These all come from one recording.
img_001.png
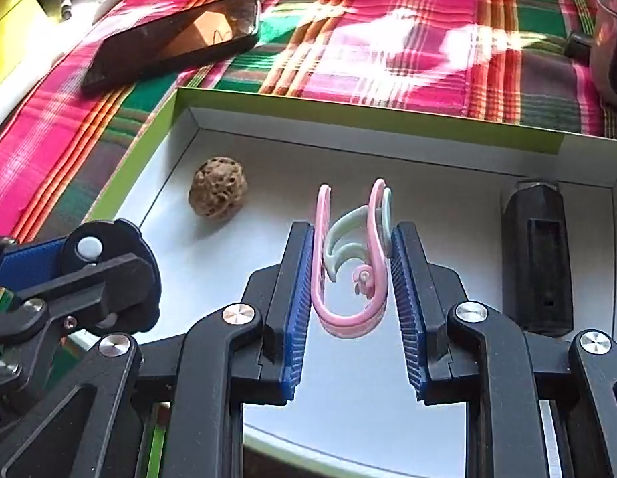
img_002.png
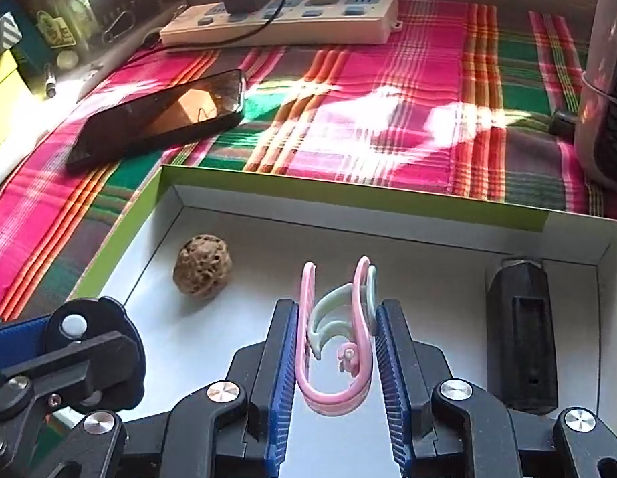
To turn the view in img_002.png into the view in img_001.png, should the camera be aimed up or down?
down
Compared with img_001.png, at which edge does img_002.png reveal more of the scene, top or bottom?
top
